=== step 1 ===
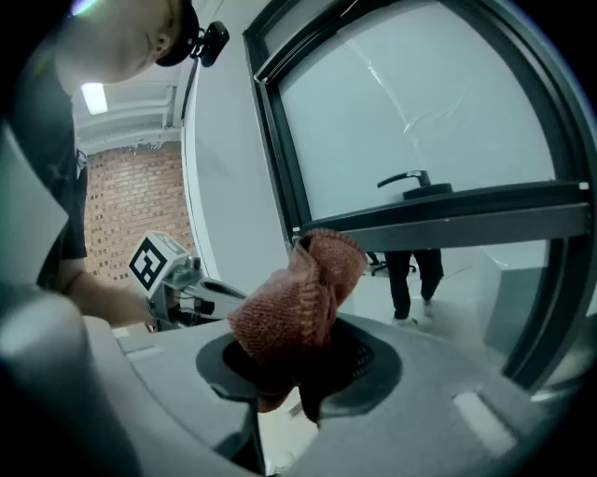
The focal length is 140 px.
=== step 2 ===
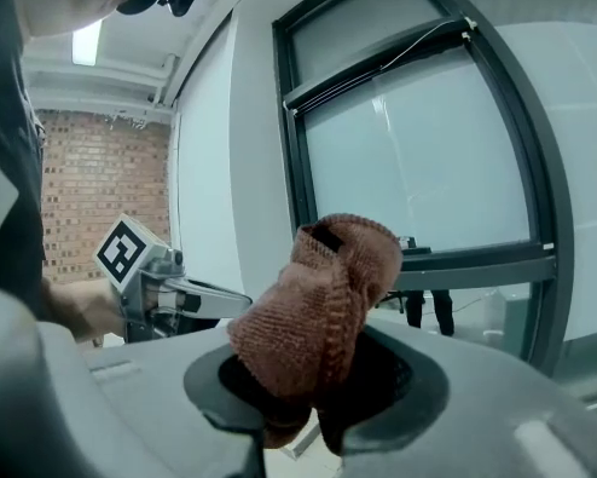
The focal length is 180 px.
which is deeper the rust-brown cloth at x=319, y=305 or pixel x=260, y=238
pixel x=260, y=238
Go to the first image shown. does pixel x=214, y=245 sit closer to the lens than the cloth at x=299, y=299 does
no
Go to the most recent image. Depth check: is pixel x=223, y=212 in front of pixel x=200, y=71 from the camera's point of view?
yes
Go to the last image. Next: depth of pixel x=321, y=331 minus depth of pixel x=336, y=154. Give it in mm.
-670
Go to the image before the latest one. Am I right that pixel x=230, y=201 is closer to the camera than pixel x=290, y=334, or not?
no
